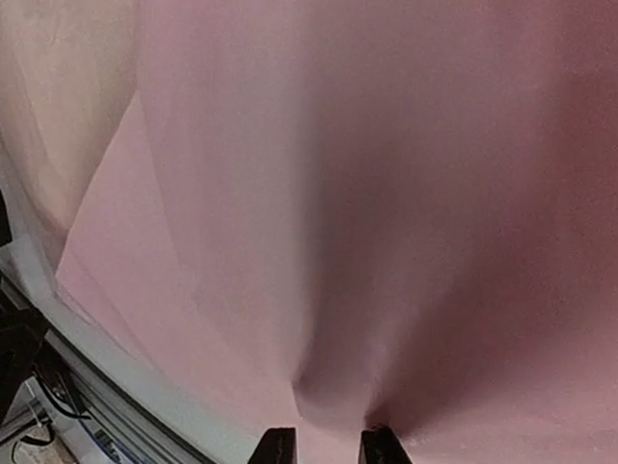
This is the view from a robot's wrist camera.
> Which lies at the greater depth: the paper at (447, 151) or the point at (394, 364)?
the point at (394, 364)
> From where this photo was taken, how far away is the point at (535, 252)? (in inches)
3.6 in
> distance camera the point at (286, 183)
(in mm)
128 mm
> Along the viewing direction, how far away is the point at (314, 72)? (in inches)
4.2 in
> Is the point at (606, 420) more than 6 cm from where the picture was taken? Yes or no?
yes
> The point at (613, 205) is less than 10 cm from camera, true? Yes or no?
yes
